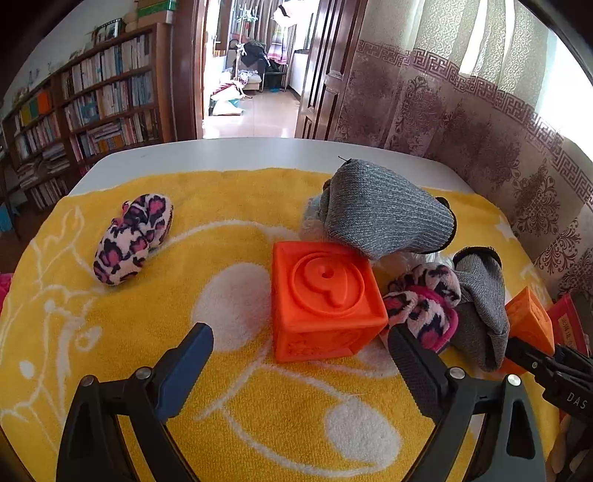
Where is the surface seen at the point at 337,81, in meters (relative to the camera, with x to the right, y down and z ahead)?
(0.172, -0.825, 0.796)

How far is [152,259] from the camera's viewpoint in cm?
16.1

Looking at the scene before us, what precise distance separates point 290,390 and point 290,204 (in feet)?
0.566

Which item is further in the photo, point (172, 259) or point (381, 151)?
point (381, 151)

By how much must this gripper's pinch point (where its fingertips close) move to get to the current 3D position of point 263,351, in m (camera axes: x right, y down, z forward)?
(-0.022, 0.021, 0.002)

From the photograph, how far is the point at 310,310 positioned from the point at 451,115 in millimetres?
560

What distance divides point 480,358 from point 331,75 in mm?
1210

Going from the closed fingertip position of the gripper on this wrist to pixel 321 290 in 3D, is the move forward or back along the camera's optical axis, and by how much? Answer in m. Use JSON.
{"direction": "back", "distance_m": 0.023}

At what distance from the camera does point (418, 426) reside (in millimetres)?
106

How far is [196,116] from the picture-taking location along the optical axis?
1.186 m

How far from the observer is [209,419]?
0.099 meters

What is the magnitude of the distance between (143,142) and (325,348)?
1.549 meters

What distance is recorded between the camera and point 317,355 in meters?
0.125

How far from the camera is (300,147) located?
338 mm

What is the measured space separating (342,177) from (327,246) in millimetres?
40

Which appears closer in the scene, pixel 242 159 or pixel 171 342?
pixel 171 342

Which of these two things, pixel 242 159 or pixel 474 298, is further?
pixel 242 159

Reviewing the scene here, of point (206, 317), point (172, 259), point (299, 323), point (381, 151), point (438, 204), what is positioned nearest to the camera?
point (299, 323)

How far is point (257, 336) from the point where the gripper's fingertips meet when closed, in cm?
3.1

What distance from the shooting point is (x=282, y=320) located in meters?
0.096

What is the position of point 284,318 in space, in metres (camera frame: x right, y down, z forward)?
(-0.007, 0.025, 0.096)

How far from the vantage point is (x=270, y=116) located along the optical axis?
7.850 ft

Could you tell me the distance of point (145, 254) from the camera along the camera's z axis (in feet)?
0.465

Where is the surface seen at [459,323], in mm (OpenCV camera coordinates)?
(113, 44, 129)

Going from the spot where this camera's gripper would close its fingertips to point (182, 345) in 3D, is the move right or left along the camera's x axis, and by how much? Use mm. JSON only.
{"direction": "left", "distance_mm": 51}

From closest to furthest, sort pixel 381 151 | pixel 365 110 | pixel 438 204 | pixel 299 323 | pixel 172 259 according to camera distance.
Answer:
1. pixel 299 323
2. pixel 438 204
3. pixel 172 259
4. pixel 381 151
5. pixel 365 110

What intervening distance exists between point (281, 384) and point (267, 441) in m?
0.037
